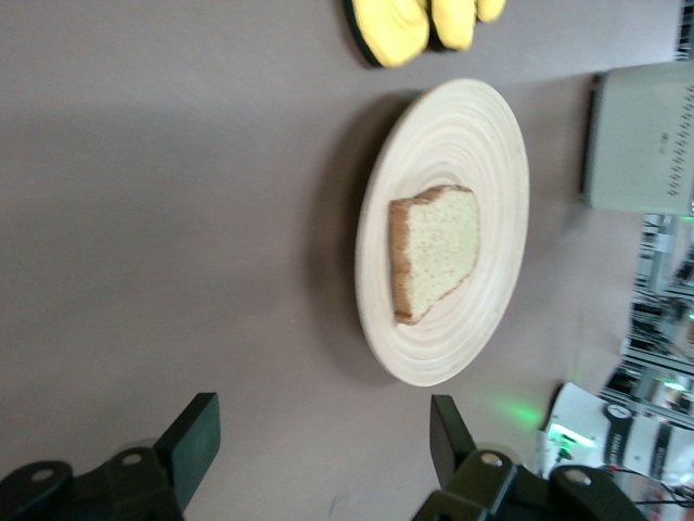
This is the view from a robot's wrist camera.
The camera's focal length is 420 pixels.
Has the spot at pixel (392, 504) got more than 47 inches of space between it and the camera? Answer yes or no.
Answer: no
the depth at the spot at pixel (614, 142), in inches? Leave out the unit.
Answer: 28.7
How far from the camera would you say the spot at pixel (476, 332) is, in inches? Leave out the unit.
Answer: 20.3
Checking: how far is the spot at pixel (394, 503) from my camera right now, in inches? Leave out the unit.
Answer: 19.8
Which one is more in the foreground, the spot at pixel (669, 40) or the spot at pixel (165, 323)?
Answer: spot at pixel (165, 323)
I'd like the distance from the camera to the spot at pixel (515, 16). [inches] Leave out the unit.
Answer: 19.9
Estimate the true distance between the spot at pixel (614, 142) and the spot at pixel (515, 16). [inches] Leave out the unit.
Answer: 14.0
